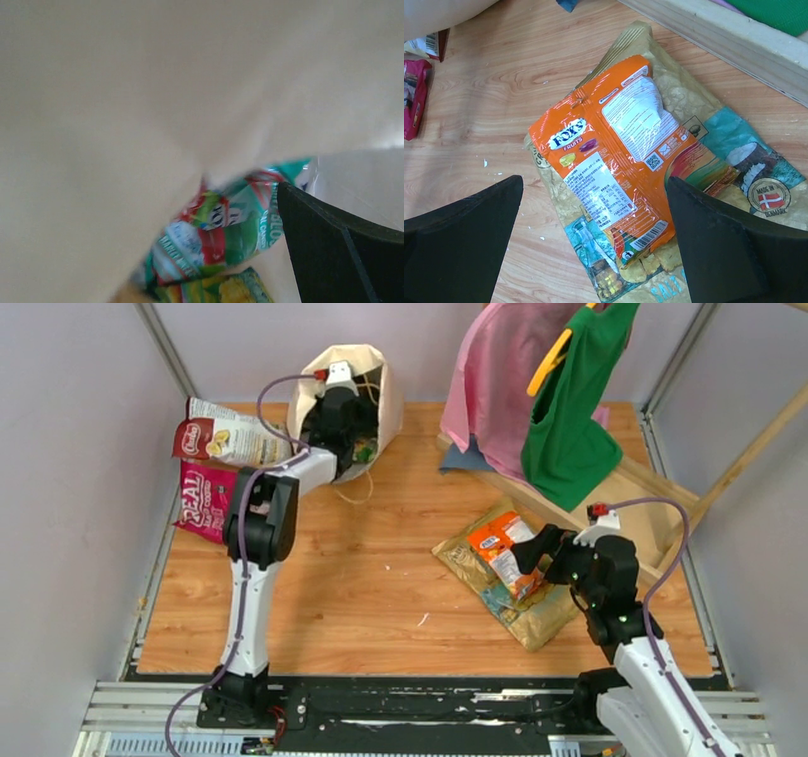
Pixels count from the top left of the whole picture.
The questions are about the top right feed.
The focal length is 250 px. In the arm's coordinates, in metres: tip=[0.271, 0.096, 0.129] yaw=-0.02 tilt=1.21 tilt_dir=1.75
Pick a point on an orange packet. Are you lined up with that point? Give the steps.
Orange packet: at (606, 158)
Going straight down, the gripper lands at: (631, 193)
Gap right in the picture ≈ -0.020 m
Gap up in the picture ≈ 0.030 m
Picture right, in the arm's axes = (cos(yaw), sin(yaw)) = (cos(-0.02), sin(-0.02)) = (1.000, -0.020)
Picture up, in the arm's axes = (-sin(yaw), cos(yaw)) = (0.020, 1.000)
Move = gap right × picture right + gap up × picture up = -0.020 × (1.000, -0.020) + 0.030 × (0.020, 1.000) = (-0.019, 0.030) m
Goal = tip + move = (0.271, 0.096) + (-0.019, 0.030) = (0.252, 0.126) m
Distance to move = √((-0.019)² + 0.030²) = 0.036 m
Lined up (within 0.02 m)? 0.036 ≥ 0.02, so no
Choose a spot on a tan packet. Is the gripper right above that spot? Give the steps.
Tan packet: at (733, 131)
Going straight down, the gripper lands at: (631, 193)
Gap right in the picture ≈ 0.082 m
Gap up in the picture ≈ 0.055 m
Picture right, in the arm's axes = (cos(yaw), sin(yaw)) = (cos(-0.02), sin(-0.02)) = (1.000, -0.020)
Picture up, in the arm's axes = (-sin(yaw), cos(yaw)) = (0.020, 1.000)
Move = gap right × picture right + gap up × picture up = 0.082 × (1.000, -0.020) + 0.055 × (0.020, 1.000) = (0.083, 0.053) m
Goal = tip + move = (0.271, 0.096) + (0.083, 0.053) = (0.354, 0.149) m
Distance to move = √(0.083² + 0.053²) = 0.098 m
Lined up (within 0.02 m)? 0.098 ≥ 0.02, so no
